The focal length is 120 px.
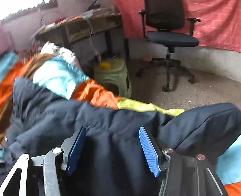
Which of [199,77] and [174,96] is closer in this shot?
[174,96]

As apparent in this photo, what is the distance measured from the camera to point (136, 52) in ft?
5.277

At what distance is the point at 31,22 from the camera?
0.602 meters

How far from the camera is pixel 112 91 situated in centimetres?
89.4

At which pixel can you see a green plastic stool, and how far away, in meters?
(114,77), 0.808 meters

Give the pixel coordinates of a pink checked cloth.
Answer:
(215, 7)

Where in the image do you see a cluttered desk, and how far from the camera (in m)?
(80, 26), 0.702 m

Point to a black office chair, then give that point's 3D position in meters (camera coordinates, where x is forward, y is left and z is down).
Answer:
[166,22], at (1.011, -0.507, -0.803)

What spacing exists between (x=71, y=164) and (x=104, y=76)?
0.769 metres

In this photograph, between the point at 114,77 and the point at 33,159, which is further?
the point at 114,77

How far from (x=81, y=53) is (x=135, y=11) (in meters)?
0.842

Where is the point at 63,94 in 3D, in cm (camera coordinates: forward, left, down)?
(30.9, 16.1, -1.1)

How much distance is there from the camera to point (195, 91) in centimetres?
104.3

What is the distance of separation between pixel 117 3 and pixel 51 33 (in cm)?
101.7

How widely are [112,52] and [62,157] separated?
1.846 metres

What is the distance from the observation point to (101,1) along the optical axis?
1.170 m

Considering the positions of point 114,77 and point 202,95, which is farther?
point 202,95

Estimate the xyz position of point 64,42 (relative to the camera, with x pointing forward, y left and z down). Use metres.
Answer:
(0.634, 0.348, -0.354)

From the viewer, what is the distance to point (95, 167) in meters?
0.098

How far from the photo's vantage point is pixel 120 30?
146.1 centimetres

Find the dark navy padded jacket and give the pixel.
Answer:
[106,127]

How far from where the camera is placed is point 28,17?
0.563 metres
